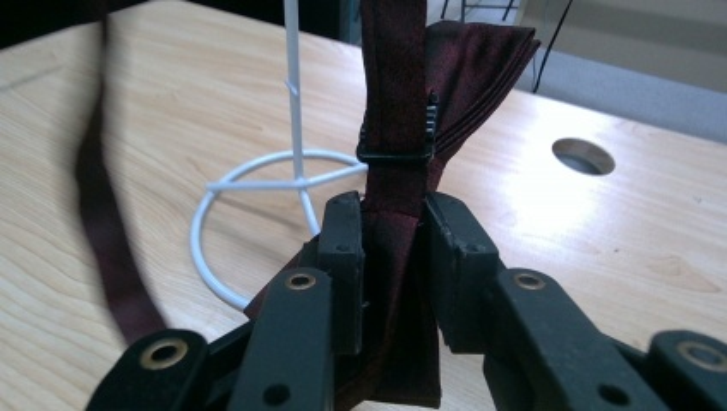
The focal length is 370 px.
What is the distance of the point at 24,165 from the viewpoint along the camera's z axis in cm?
26.0

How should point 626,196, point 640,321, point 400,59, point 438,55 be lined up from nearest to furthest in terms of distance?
point 400,59, point 438,55, point 640,321, point 626,196

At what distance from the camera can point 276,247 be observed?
224mm

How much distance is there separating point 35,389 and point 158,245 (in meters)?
0.083

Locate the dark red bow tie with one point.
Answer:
(395,103)

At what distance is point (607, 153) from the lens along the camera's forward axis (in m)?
0.312

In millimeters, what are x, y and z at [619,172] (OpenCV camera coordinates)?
(204, -26, 294)

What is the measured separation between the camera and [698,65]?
3.829 ft

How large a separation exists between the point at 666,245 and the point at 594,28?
49.64 inches

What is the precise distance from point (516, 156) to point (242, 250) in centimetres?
22.1

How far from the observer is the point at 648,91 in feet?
5.100

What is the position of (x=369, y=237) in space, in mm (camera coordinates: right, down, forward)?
(2, 8, 93)

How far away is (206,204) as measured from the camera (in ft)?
0.782

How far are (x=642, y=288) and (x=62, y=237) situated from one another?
344 mm

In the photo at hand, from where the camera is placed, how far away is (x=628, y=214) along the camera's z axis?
260 millimetres

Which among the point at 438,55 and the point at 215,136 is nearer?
the point at 438,55

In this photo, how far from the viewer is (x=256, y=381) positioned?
0.048 m

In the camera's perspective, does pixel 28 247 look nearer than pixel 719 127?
Yes
